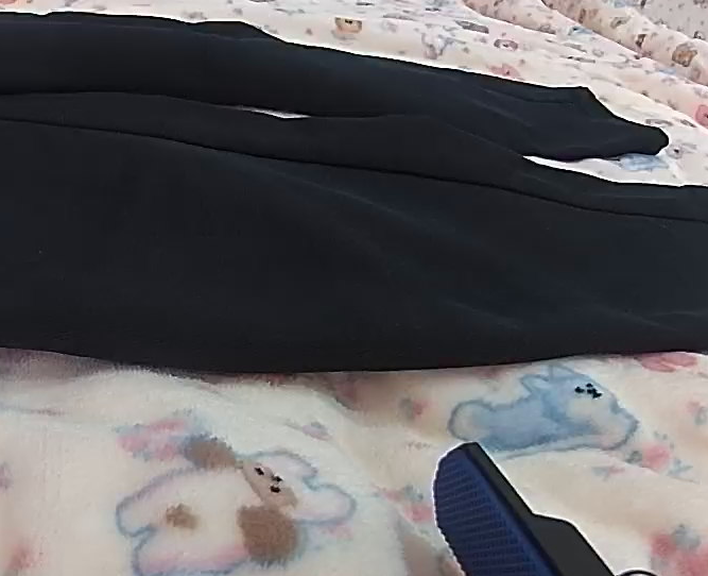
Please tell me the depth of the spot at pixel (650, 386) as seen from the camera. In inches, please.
Approx. 7.0 inches
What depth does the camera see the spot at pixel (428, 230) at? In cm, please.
Approx. 24.2 centimetres
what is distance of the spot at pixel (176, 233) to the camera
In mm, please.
Approx. 203 millimetres
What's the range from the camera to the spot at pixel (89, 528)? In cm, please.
Approx. 9.9 centimetres
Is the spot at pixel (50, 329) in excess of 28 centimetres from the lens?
No
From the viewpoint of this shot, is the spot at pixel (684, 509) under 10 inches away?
Yes
